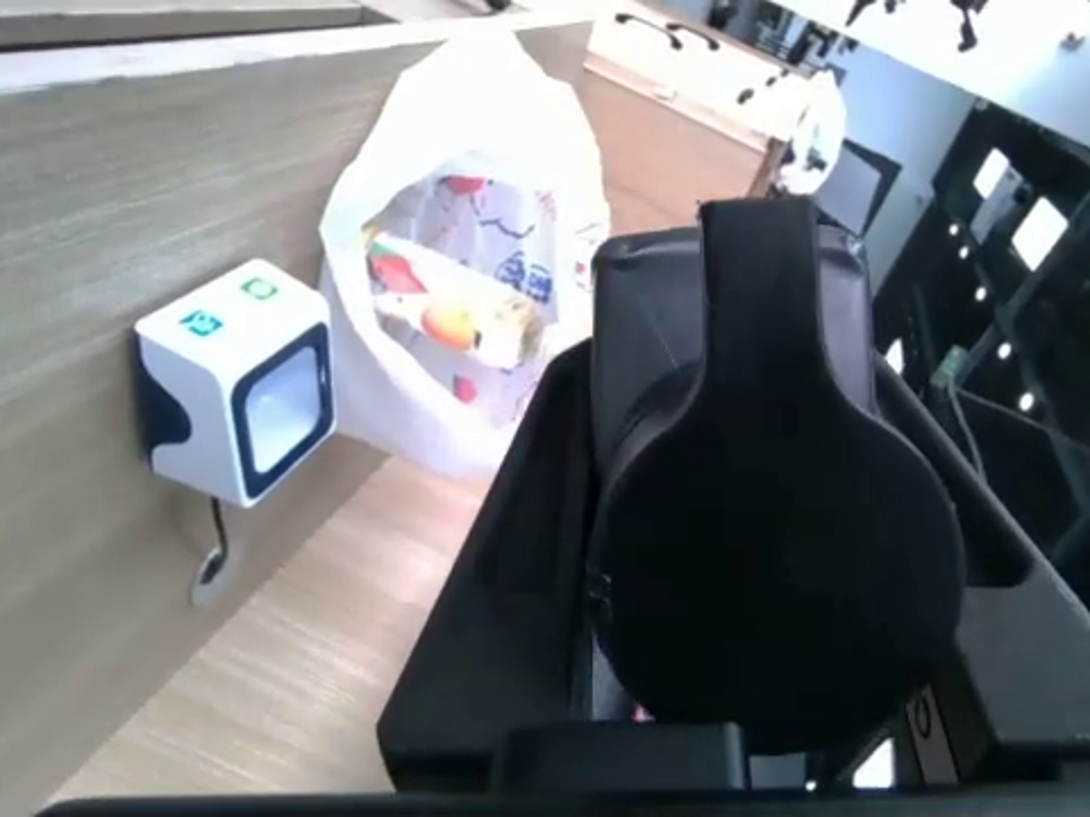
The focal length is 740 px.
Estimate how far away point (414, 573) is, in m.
0.750
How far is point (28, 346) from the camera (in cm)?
31.9
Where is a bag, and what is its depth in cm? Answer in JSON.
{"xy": [462, 228], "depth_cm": 67.0}
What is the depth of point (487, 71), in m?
0.499
